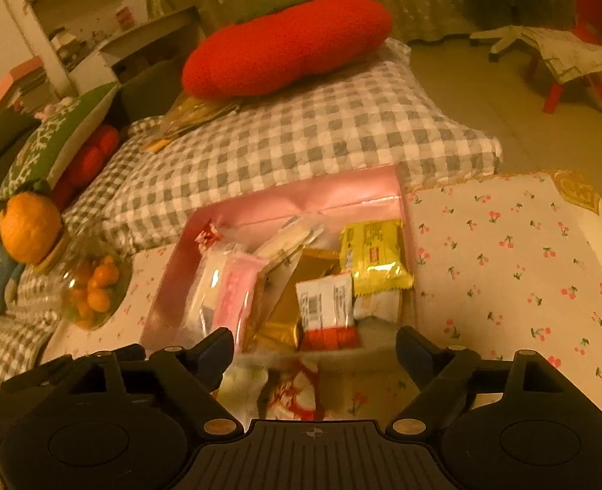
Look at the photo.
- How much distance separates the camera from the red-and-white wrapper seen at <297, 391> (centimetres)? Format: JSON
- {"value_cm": 19.9}
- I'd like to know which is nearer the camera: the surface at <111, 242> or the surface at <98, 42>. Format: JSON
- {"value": "surface at <111, 242>"}
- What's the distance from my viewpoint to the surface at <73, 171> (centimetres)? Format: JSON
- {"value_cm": 62.3}
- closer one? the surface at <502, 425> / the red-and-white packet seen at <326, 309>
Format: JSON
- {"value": "surface at <502, 425>"}
